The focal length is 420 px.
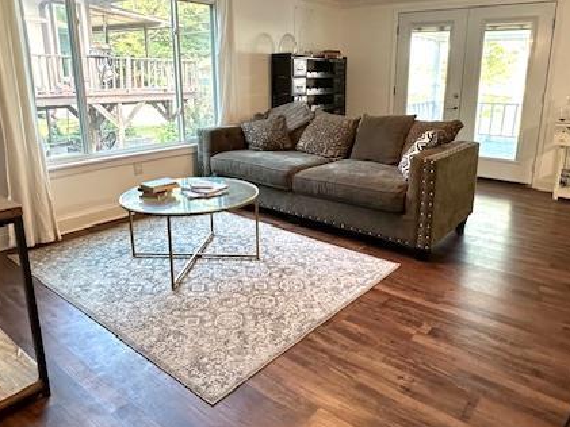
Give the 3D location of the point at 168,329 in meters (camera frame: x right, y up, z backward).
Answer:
(-0.58, -0.58, -2.25)

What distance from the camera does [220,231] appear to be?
3.53 metres

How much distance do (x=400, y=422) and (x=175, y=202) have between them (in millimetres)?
1790

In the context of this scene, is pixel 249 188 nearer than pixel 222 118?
Yes

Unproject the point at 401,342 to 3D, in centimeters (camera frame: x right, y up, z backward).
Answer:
(58, -63, -210)

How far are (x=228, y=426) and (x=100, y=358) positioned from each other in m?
0.76

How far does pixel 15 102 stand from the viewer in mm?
3067

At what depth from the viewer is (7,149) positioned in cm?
313

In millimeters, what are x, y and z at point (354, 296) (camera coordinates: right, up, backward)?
(419, -484, -2519)

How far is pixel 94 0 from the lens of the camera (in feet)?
11.7

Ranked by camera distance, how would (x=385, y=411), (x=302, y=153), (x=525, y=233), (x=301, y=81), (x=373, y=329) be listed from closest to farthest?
(x=385, y=411), (x=373, y=329), (x=525, y=233), (x=302, y=153), (x=301, y=81)

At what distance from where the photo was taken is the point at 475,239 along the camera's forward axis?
10.9 ft

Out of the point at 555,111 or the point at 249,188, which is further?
the point at 555,111

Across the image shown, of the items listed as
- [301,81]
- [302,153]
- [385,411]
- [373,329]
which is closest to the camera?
[385,411]

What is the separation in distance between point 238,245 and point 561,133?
357 cm

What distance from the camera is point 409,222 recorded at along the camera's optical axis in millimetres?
2904

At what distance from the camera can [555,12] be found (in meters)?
4.19

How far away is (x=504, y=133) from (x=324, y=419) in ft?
14.8

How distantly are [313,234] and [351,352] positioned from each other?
1.51 m

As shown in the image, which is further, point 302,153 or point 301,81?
point 301,81

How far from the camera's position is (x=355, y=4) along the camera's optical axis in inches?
226

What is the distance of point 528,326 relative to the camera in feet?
7.16

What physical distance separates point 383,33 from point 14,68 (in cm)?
448
